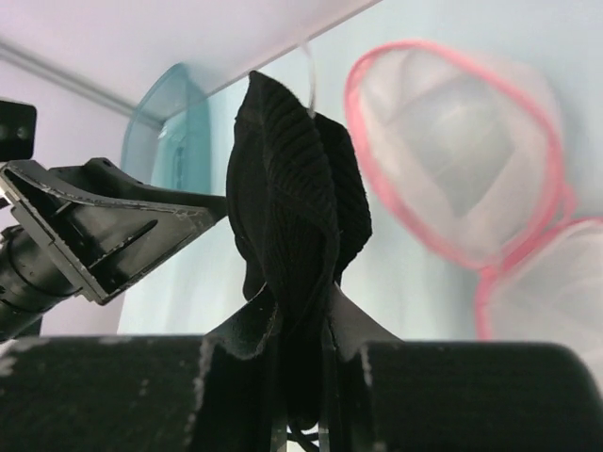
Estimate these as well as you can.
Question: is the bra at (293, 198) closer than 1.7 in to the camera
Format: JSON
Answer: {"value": false}

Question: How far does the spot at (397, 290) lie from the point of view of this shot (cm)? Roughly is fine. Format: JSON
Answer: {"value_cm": 37}

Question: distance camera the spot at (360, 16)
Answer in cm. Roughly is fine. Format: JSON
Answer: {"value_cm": 52}

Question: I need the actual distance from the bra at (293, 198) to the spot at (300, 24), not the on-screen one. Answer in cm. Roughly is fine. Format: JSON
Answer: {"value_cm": 53}

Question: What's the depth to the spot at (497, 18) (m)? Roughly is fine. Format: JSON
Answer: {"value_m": 0.38}

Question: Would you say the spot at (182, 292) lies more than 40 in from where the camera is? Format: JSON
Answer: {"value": false}

